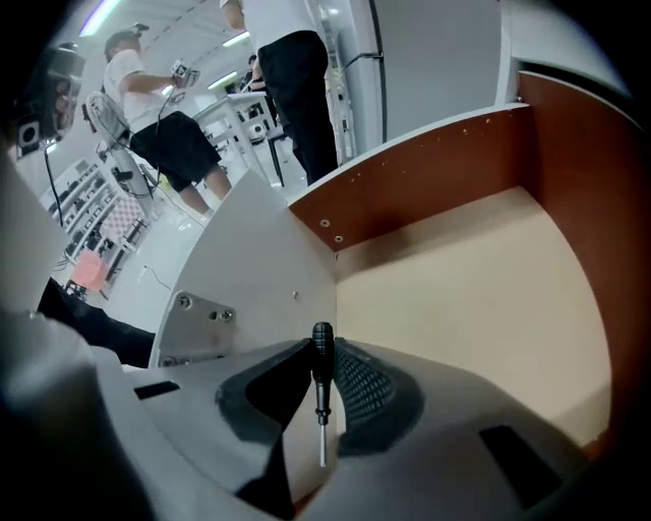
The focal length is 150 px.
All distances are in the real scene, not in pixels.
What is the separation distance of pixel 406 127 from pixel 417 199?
15.63 inches

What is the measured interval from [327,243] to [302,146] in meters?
0.662

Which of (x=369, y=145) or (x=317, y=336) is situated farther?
(x=369, y=145)

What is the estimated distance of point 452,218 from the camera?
13.9cm

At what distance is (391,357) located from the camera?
0.218 feet

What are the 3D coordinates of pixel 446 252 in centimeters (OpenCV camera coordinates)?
(11.9, -0.8, 13.0)

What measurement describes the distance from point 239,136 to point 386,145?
3.728 feet

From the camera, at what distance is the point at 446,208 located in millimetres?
150

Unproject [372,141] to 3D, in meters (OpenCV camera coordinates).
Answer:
(0.141, -0.360, 0.386)

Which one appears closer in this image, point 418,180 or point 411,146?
point 411,146

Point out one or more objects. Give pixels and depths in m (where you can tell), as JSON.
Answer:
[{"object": "small screwdriver", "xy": [321, 379], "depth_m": 0.096}, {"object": "beige drawer floor", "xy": [478, 304]}]

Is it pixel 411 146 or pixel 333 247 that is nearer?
pixel 411 146

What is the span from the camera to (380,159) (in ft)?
0.384

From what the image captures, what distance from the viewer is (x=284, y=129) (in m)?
0.576

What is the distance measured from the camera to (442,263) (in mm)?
129

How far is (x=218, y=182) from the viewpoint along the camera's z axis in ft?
2.465

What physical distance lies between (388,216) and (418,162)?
0.225 feet

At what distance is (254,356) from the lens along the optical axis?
0.231 feet
